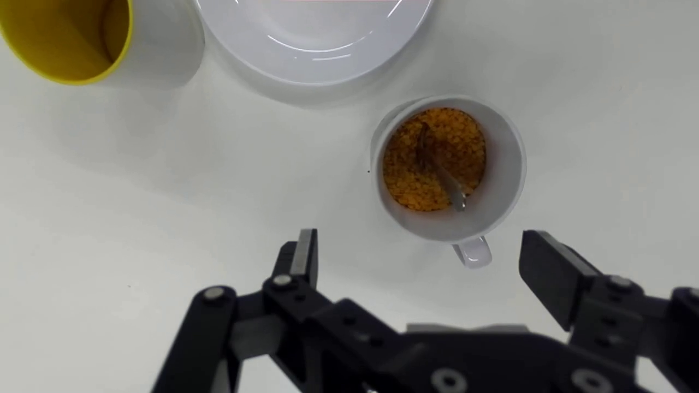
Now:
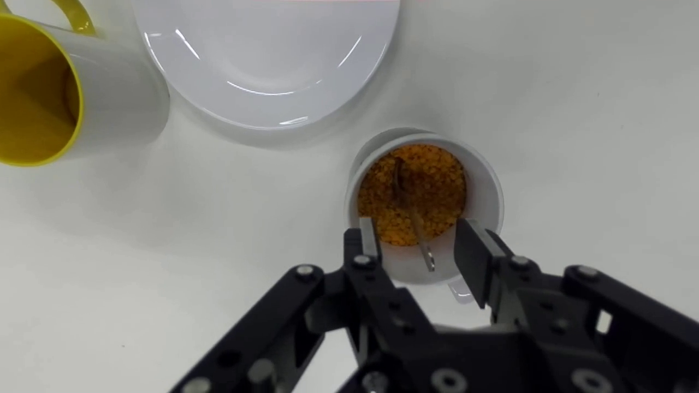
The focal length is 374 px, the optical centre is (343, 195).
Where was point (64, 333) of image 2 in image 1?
[71, 269]
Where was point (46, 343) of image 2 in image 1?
[51, 277]
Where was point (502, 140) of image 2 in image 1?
[522, 121]
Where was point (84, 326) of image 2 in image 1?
[92, 264]
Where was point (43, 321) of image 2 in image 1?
[51, 255]
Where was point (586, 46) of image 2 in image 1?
[613, 39]
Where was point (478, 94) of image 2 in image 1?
[505, 74]
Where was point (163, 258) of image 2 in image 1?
[179, 204]
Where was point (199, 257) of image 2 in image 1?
[214, 207]
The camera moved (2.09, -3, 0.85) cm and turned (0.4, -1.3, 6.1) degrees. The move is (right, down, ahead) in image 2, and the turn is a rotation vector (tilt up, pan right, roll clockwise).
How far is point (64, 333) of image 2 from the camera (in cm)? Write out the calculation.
Same point in image 1: (71, 269)
Lens distortion: small
With the camera's turn undone = (71, 269) rotated by (-0.4, 1.3, -6.1) degrees = (93, 298)
Disparity in y = 298 − 333 = -35 px
Pixels from centre = 298 − 195 = 103 px
Depth = (focal length × move down − pixels from centre × move ahead) ÷ disparity = (374 × (-3) − 103 × 0.85) ÷ (-35) = (-1122 − 87.55) ÷ (-35) = -1209.55 ÷ (-35) = 34.6 cm
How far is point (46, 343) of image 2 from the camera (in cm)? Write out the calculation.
Same point in image 1: (51, 277)
Lens distortion: small
With the camera's turn undone = (51, 277) rotated by (-0.4, 1.3, -6.1) degrees = (74, 308)
Disparity in y = 308 − 343 = -35 px
Pixels from centre = 308 − 195 = 113 px
Depth = (focal length × move down − pixels from centre × move ahead) ÷ disparity = (374 × (-3) − 113 × 0.85) ÷ (-35) = (-1122 − 96.05) ÷ (-35) = -1218.05 ÷ (-35) = 34.8 cm
